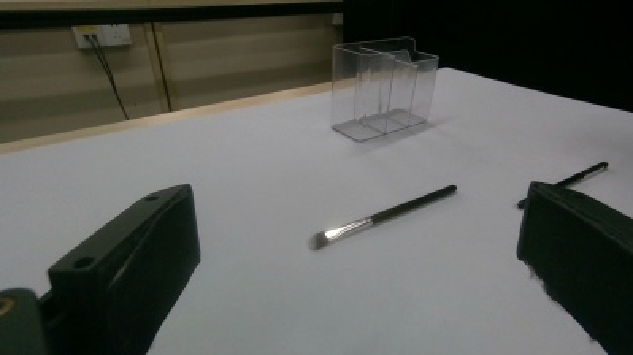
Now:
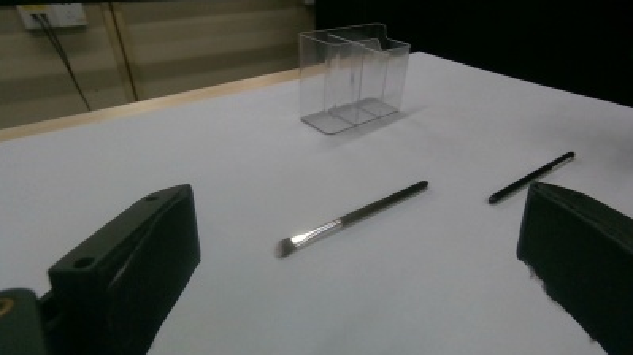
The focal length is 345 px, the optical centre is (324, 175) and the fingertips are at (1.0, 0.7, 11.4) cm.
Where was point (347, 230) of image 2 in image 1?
[378, 228]
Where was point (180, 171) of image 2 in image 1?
[205, 175]
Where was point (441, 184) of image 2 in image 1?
[470, 189]
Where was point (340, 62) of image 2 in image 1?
[371, 74]
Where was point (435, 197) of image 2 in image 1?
[464, 201]
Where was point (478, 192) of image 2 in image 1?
[506, 197]
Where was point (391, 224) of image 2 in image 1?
[419, 224]
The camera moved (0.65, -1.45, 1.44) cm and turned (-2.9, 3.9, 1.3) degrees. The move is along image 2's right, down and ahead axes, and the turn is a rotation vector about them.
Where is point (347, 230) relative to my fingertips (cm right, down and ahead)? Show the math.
Match in image 1: (378, 228)
Lens distortion: small
Corrected for the turn = (378, 228) rotated by (2.9, -3.9, -1.3) degrees = (355, 209)
Shift in y = 209 - 230 = -21 px
Pixels from centre = 209 - 175 = 34 px
Depth = (focal length * move down - pixels from centre * move ahead) / shift = (345 * (-1.45) - 34 * 1.44) / (-21) = (-500.25 - 48.96) / (-21) = -549.21 / (-21) = 26.2 cm
Right of the camera = (x - centre x) * depth / focal length = (347 - 324) * 26.2 / 345 = 1.7 cm
Down from the camera = (y - centre y) * depth / focal length = (230 - 175) * 26.2 / 345 = 4.2 cm
Offset = (right, down, depth) - fingertips = (1.7, 4.2, 26.2) - (1.0, 0.7, 11.4) = (0.7, 3.5, 14.8) cm
Is that point where the fingertips would close? no
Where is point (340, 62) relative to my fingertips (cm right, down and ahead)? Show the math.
Match in image 1: (371, 74)
Lens distortion: small
Corrected for the turn = (371, 74) rotated by (2.9, -3.9, -1.3) degrees = (345, 55)
Shift in y = 55 - 62 = -7 px, too small to triangulate
Depth ≈ 34.9 cm
Right of the camera = (x - centre x) * depth / focal length = (340 - 324) * 34.9 / 345 = 1.6 cm
Down from the camera = (y - centre y) * depth / focal length = (62 - 175) * 34.9 / 345 = -11.4 cm
Offset = (right, down, depth) - fingertips = (1.6, -11.4, 34.9) - (1.0, 0.7, 11.4) = (0.6, -12.1, 23.5) cm
Is that point where the fingertips would close? no
